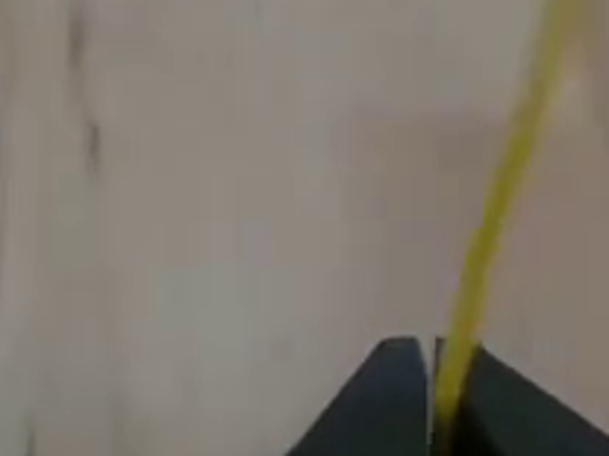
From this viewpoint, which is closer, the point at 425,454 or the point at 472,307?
the point at 425,454

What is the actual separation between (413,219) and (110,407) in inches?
2.01

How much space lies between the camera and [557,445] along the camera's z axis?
7.7 centimetres

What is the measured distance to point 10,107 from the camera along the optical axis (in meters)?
0.138

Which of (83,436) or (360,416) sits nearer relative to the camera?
(360,416)

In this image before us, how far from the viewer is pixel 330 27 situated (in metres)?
0.152

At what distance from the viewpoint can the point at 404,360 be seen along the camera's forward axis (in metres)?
0.097

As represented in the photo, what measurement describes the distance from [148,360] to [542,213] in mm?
63

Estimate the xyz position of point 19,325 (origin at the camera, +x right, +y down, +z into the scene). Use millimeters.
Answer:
(-37, 13, 127)

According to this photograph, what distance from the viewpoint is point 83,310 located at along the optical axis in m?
0.129

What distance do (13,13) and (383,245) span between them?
6.5 centimetres

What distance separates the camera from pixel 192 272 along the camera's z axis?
13.3 cm

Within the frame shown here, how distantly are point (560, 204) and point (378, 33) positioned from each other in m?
0.040

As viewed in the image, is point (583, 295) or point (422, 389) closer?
point (422, 389)

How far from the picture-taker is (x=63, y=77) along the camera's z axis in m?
0.141

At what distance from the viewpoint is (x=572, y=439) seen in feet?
0.256

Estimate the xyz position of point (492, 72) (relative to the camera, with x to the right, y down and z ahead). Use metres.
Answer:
(0.031, -0.025, 0.153)

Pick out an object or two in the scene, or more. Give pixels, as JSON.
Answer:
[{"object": "thin yellow cord", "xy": [516, 175]}]
